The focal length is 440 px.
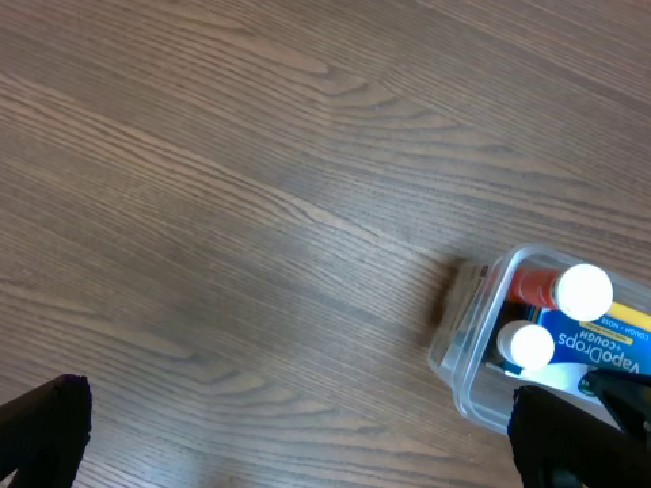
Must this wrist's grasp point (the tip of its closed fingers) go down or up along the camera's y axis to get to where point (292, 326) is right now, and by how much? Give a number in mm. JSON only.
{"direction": "down", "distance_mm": 38}

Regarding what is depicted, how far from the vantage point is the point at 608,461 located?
6.9cm

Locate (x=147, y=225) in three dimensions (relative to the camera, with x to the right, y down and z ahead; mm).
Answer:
(-156, -16, 375)

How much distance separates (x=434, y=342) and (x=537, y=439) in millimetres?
325

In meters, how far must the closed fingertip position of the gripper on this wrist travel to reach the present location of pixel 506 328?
0.248

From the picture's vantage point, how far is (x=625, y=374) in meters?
0.317

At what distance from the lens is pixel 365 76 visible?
0.401 meters

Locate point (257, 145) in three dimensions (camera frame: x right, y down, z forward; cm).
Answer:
(-6.1, -8.7, 38.8)

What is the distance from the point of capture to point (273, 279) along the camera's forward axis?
387 millimetres

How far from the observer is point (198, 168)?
381 mm

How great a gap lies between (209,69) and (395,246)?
228 mm

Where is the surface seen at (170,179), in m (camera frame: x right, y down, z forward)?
(-0.136, -0.056, 0.378)

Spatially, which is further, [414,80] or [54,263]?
[414,80]

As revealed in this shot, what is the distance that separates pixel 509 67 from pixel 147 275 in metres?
0.380

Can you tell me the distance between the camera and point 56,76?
367 millimetres

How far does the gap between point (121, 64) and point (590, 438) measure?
419 millimetres

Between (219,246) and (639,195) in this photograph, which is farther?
(639,195)

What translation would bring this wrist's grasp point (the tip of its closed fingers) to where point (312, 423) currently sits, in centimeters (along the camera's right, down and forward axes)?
(-0.5, 12.5, 29.5)

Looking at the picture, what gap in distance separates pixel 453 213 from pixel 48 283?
363 mm

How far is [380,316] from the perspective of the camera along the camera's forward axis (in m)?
0.399

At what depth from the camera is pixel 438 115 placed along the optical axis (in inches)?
16.09

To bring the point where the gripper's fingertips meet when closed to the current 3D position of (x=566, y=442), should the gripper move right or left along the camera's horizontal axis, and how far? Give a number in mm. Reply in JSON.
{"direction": "right", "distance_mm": 49}

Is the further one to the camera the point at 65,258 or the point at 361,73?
the point at 361,73

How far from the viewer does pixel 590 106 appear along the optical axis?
0.427 m

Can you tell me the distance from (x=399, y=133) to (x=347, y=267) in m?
0.130
